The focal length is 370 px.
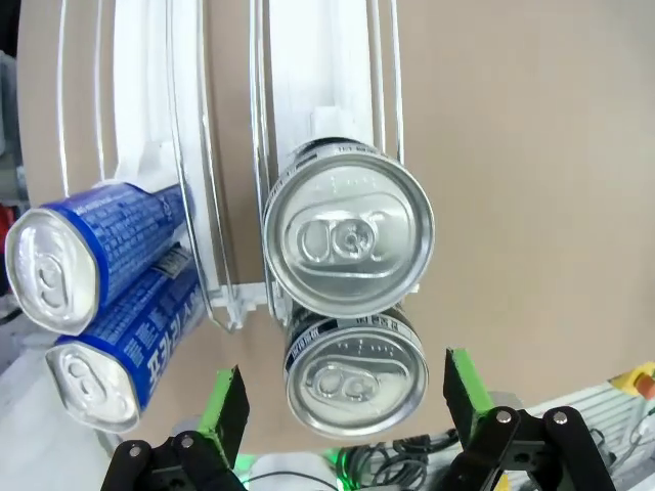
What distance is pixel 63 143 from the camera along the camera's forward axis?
22.1 centimetres

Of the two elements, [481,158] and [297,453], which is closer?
[481,158]

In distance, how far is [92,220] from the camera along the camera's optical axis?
0.12 metres

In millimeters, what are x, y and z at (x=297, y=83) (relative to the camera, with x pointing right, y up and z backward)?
(-25, 120, -224)

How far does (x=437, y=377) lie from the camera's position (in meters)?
0.32

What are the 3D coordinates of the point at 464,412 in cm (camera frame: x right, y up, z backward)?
(4.3, -4.9, -11.1)

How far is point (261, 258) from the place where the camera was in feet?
0.86

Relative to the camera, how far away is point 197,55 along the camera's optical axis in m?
0.21

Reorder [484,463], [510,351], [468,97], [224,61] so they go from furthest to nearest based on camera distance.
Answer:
1. [510,351]
2. [468,97]
3. [224,61]
4. [484,463]

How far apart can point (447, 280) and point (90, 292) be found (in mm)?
246

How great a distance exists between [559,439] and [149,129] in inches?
10.86

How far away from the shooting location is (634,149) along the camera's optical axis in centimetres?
25.8

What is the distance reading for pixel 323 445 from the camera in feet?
1.09

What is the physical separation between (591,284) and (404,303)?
0.20 meters

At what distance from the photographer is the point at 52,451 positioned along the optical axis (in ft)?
3.29

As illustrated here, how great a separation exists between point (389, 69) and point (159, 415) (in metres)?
0.36

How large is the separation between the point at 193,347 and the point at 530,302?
294 mm

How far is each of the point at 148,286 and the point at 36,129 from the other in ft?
0.62

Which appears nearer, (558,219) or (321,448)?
(558,219)

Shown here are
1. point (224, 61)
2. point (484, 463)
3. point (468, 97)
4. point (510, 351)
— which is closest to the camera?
point (484, 463)

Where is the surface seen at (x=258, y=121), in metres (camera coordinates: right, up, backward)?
(-0.051, 0.096, -0.232)

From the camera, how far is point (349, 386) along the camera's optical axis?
0.13 meters

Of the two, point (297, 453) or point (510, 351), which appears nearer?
point (510, 351)
